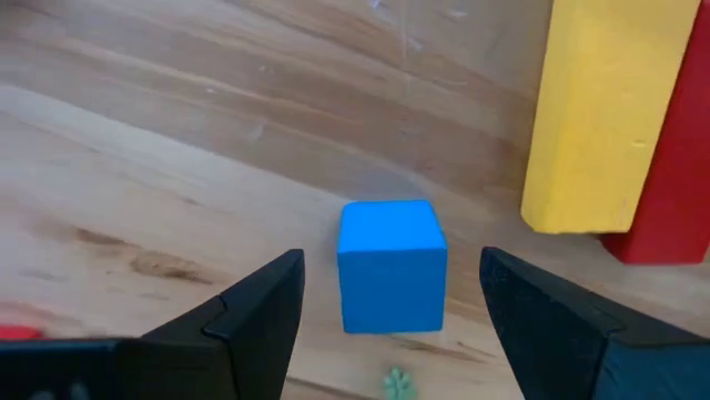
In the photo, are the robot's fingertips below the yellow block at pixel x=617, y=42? yes
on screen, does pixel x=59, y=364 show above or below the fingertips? below
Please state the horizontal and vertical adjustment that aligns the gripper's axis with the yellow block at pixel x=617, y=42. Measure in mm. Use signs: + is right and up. 56, 62
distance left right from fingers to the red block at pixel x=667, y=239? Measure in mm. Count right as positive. 86
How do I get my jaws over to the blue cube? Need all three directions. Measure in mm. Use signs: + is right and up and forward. -2, 10, -6
